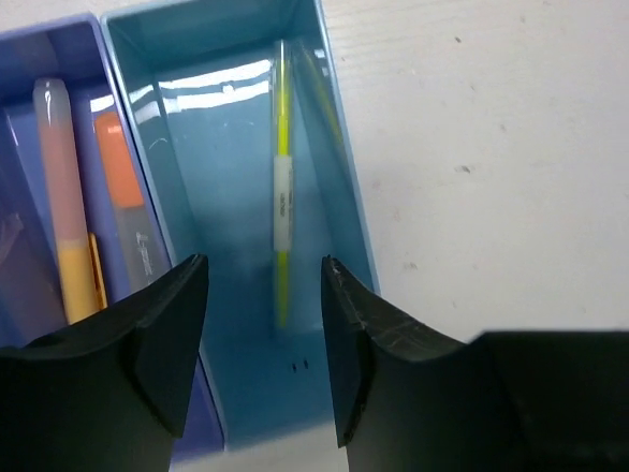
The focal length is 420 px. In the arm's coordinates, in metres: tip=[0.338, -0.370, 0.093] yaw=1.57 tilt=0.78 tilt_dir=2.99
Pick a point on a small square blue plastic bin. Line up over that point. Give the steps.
Small square blue plastic bin: pixel (6, 75)
Going straight down, the gripper lands at: (248, 233)
Gap right in the image ≈ -0.098 m
Gap up in the image ≈ 0.071 m
Image right, in the arm's axes = (cos(yaw), sin(yaw)) = (cos(1.57), sin(1.57)) = (0.001, 1.000)
Image up, in the arm's axes = (-sin(yaw), cos(yaw)) = (-1.000, 0.001)
Move = gap right × image right + gap up × image up = -0.098 × (0.001, 1.000) + 0.071 × (-1.000, 0.001) = (-0.071, -0.098) m
Goal = tip + move = (0.338, -0.370) + (-0.071, -0.098) = (0.267, -0.468) m
Length of the move = √((-0.071)² + (-0.098)²) = 0.121 m
Lined up before the move (within 0.02 m)? 0.121 ≥ 0.02, so no
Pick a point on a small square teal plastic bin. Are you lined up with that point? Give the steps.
Small square teal plastic bin: pixel (216, 225)
Going straight down, the gripper lands at: (248, 233)
Gap right in the image ≈ -0.016 m
Gap up in the image ≈ 0.004 m
Image right, in the arm's axes = (cos(yaw), sin(yaw)) = (cos(1.57), sin(1.57)) = (0.001, 1.000)
Image up, in the arm's axes = (-sin(yaw), cos(yaw)) = (-1.000, 0.001)
Move = gap right × image right + gap up × image up = -0.016 × (0.001, 1.000) + 0.004 × (-1.000, 0.001) = (-0.004, -0.016) m
Goal = tip + move = (0.338, -0.370) + (-0.004, -0.016) = (0.334, -0.386) m
Length of the move = √((-0.004)² + (-0.016)²) = 0.016 m
Lined up (within 0.02 m)? 0.016 < 0.02, so yes
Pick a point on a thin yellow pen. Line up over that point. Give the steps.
Thin yellow pen: pixel (281, 204)
Going straight down, the gripper lands at: (248, 233)
Gap right in the image ≈ 0.018 m
Gap up in the image ≈ 0.015 m
Image right, in the arm's axes = (cos(yaw), sin(yaw)) = (cos(1.57), sin(1.57)) = (0.001, 1.000)
Image up, in the arm's axes = (-sin(yaw), cos(yaw)) = (-1.000, 0.001)
Move = gap right × image right + gap up × image up = 0.018 × (0.001, 1.000) + 0.015 × (-1.000, 0.001) = (-0.015, 0.018) m
Goal = tip + move = (0.338, -0.370) + (-0.015, 0.018) = (0.323, -0.352) m
Length of the move = √((-0.015)² + 0.018²) = 0.023 m
Lined up before the move (within 0.02 m)? 0.023 ≥ 0.02, so no
